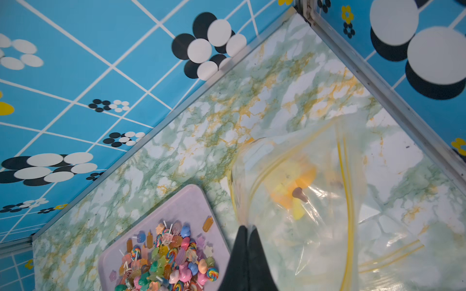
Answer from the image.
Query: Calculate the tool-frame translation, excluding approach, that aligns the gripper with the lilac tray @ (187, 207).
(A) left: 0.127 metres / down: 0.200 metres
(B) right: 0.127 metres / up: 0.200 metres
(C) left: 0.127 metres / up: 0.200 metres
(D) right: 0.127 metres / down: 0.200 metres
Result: A
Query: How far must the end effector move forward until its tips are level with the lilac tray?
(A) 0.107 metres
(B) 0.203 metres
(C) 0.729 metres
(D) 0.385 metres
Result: B
